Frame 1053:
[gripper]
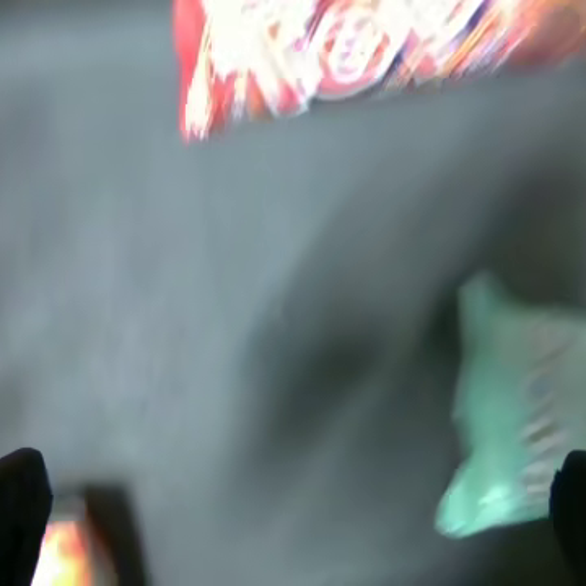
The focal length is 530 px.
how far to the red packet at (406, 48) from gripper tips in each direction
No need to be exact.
right by 4 cm, up by 7 cm, forward by 12 cm
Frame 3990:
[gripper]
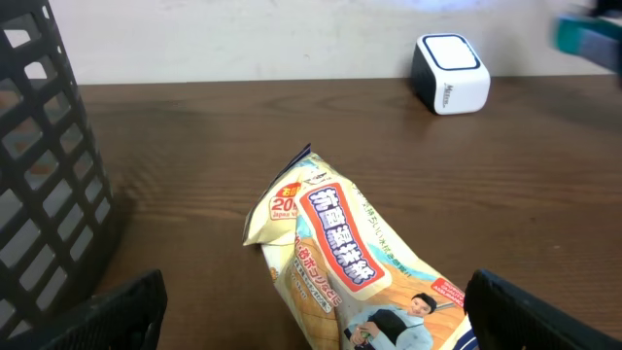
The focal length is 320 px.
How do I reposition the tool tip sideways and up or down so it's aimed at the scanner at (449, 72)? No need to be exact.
right by 19 cm, up by 1 cm
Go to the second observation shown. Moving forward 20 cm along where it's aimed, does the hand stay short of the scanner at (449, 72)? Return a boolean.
true
